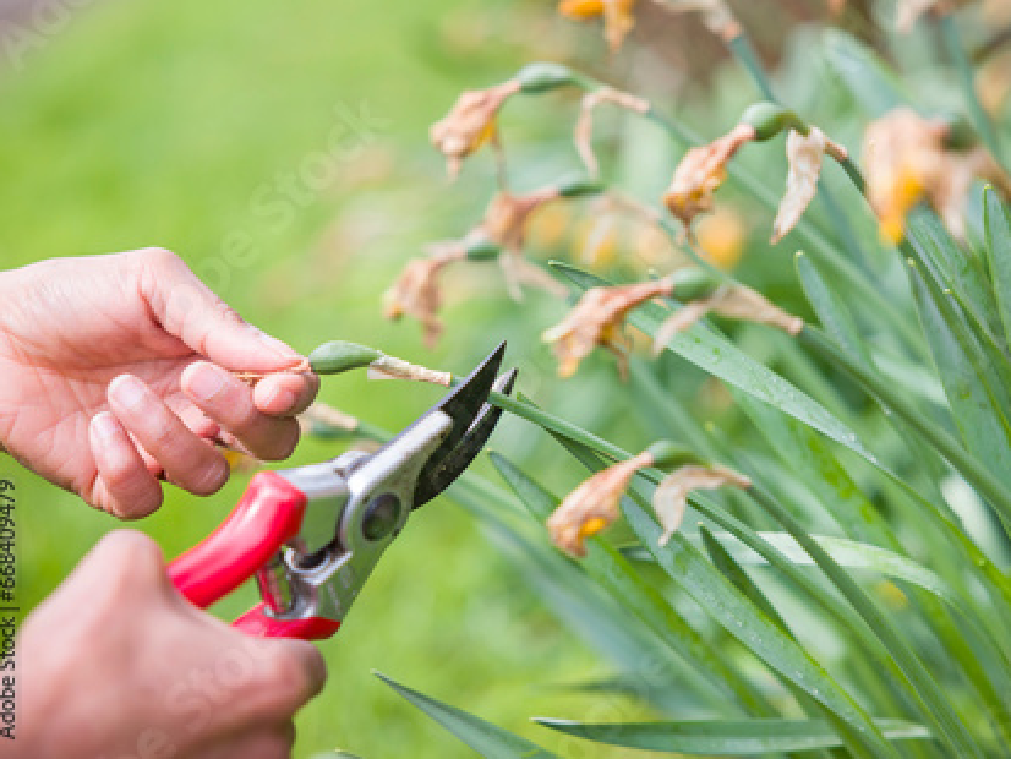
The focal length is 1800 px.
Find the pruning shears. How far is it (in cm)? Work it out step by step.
Pixel: (336, 517)
Edge pixels: (199, 605), (515, 378)
Size in pixels = sqrt((515 - 199)^2 + (605 - 378)^2) = 389 px
Actual size: about 13.5 cm
Distance from the camera = focal length * actual size / size in pixels = 1800 * 13.5 / 389 = 62.5 cm
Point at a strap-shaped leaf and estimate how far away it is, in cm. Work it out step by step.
Pixel: (735, 368)
Edge pixels: (554, 263), (884, 468)
Size in pixels = sqrt((884 - 554)^2 + (468 - 263)^2) = 388 px
Actual size: about 13.6 cm
Distance from the camera = focal length * actual size / size in pixels = 1800 * 13.6 / 388 = 63.1 cm
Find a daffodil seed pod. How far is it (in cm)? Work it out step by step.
Pixel: (341, 358)
Edge pixels: (309, 361), (380, 353)
Size in pixels = sqrt((380 - 309)^2 + (361 - 353)^2) = 71 px
Actual size: about 2.5 cm
Distance from the camera = focal length * actual size / size in pixels = 1800 * 2.5 / 71 = 63.4 cm
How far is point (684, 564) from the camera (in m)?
0.629
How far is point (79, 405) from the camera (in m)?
0.726
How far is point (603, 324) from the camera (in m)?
0.566
